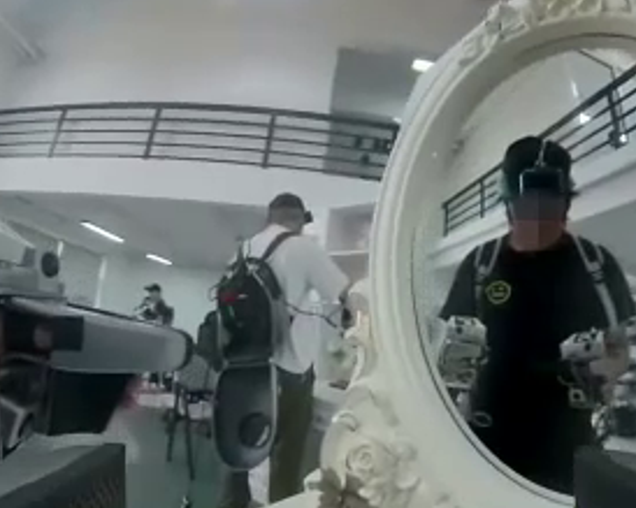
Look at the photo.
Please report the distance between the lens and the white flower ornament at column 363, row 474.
0.39m
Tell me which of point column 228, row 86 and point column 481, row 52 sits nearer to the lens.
point column 481, row 52
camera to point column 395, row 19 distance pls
4.77m
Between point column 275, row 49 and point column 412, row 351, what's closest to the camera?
point column 412, row 351
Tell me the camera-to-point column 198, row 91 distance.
4.83m
